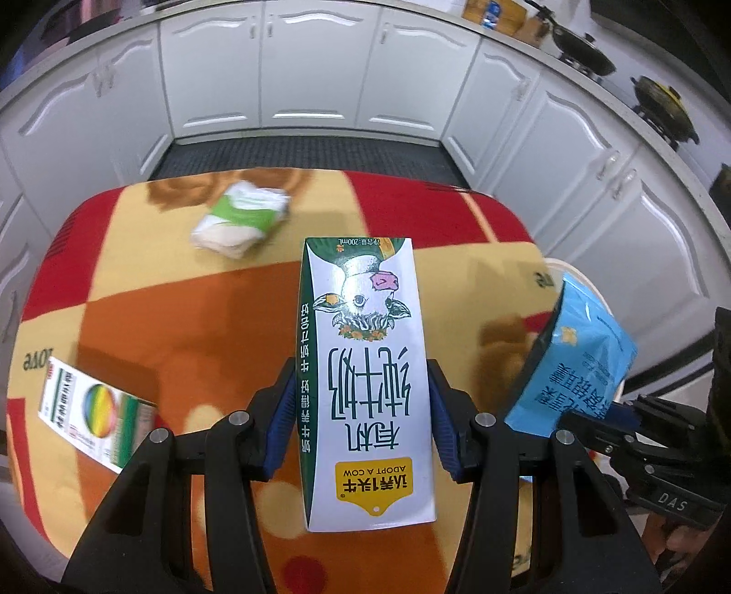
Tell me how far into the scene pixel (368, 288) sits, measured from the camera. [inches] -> 4
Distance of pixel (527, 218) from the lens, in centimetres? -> 81
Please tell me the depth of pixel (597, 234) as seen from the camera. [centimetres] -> 54
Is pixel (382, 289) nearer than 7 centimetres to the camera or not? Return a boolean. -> false
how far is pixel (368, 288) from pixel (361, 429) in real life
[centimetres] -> 5
